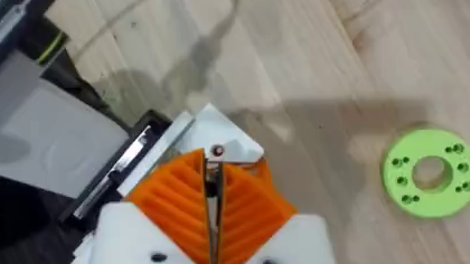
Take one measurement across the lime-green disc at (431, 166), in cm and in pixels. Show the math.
Physical span ≈ 8.7 cm
Endpoints: (431, 129), (431, 217)
Span in pixels = 217 − 129 = 88 px
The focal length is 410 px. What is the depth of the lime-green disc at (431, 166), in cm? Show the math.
Depth = focal length × physical span / span in pixels = 410 × 8.7 / 88 = 40.5 cm
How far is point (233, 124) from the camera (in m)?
0.282
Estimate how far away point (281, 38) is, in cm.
43.5
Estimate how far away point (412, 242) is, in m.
0.428
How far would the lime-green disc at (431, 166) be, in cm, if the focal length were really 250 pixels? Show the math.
Depth = focal length × physical span / span in pixels = 250 × 8.7 / 88 = 24.7 cm
